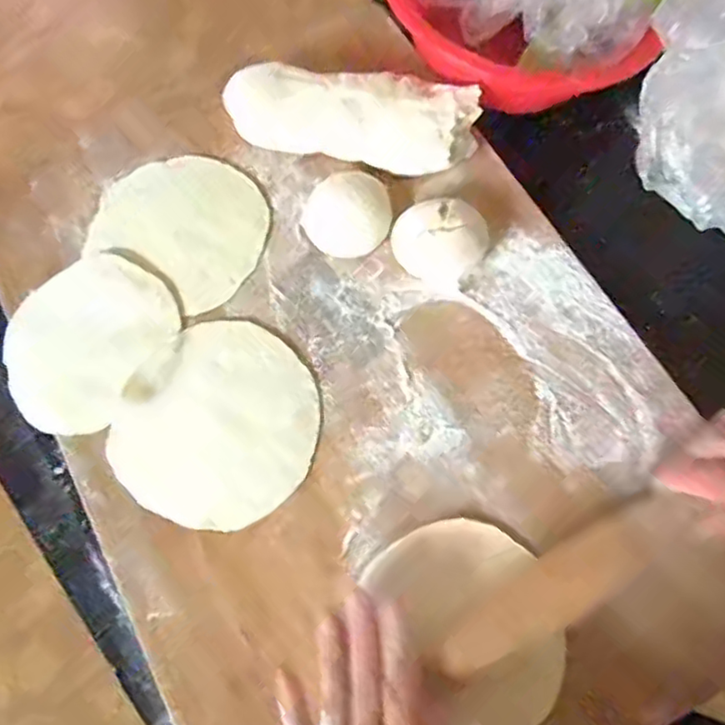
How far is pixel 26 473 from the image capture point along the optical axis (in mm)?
468

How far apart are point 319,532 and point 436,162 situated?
28.9 centimetres

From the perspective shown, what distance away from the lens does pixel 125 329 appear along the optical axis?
1.538ft

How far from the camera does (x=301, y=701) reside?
14.56 inches

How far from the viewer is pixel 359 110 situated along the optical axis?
1.638 ft

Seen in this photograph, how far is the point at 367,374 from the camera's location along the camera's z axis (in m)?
0.47

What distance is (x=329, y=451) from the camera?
0.44 metres

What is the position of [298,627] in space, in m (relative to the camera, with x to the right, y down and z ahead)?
(-0.039, 0.164, 0.396)

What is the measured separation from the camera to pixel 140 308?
0.48 m

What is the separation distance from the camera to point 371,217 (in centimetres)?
49.1

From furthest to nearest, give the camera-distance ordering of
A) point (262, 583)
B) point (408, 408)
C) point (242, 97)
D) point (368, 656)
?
point (242, 97) → point (408, 408) → point (262, 583) → point (368, 656)

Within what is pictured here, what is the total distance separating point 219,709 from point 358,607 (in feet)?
0.34

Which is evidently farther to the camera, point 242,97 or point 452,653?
point 242,97

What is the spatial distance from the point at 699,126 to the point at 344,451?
32.9cm

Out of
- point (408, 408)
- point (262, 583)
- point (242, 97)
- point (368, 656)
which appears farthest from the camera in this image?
point (242, 97)

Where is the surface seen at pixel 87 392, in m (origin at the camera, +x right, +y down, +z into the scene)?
(-0.195, 0.022, 0.455)

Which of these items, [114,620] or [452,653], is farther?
[114,620]

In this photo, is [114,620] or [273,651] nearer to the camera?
[273,651]

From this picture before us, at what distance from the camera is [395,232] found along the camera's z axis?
1.591 feet

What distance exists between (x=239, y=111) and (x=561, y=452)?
14.16 inches

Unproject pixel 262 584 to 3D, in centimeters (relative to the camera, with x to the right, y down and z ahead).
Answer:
(-6.4, 14.2, 41.0)

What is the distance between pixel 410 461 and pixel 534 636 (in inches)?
5.21

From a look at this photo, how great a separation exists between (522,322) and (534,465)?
10.7 cm
